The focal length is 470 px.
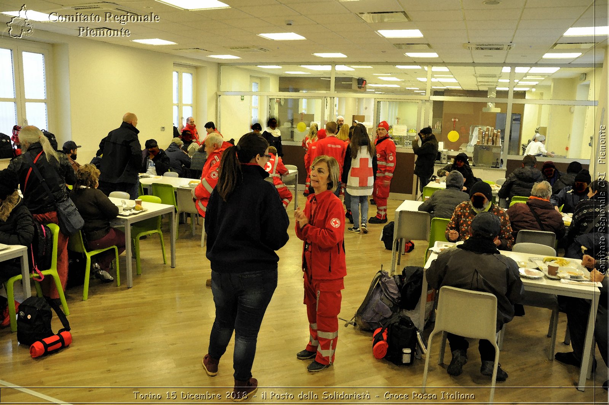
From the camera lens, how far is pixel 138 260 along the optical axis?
5172 millimetres

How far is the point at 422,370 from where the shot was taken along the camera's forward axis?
344 cm

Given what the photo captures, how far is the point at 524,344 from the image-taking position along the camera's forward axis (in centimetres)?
392

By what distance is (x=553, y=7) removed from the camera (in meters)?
5.11

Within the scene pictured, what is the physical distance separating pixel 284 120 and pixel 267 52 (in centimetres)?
243

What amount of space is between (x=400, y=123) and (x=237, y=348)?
30.3 ft

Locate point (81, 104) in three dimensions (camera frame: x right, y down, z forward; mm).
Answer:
(-4219, -1859, 8891)

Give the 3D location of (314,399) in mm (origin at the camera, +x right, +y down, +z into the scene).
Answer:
(65, 1266, 3021)

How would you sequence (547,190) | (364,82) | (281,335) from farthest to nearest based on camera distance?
1. (364,82)
2. (547,190)
3. (281,335)

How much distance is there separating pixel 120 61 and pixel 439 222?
25.7 feet

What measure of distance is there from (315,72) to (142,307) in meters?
9.15

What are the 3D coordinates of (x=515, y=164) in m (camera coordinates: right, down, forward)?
(4.58, -0.82, 10.21)

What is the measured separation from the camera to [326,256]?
311cm

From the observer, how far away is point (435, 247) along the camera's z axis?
12.8 ft

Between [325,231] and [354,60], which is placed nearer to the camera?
[325,231]

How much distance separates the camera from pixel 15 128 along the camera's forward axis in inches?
297

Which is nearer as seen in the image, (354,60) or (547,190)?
(547,190)

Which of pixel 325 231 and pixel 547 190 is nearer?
pixel 325 231

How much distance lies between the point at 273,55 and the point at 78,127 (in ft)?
14.3

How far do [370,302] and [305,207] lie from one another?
1.15 m

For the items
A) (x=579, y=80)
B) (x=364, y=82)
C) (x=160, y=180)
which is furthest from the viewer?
(x=364, y=82)

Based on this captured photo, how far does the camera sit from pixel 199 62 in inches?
477

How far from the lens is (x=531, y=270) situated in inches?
132
